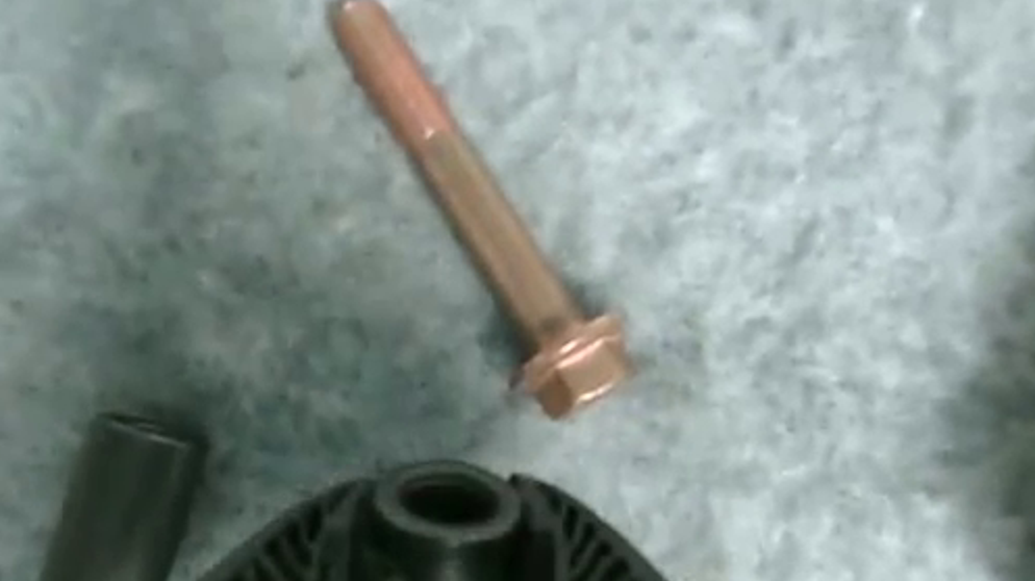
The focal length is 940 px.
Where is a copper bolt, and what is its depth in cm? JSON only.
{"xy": [575, 367], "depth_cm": 13.3}
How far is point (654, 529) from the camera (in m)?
0.141
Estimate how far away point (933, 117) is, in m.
0.144
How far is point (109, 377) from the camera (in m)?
0.150
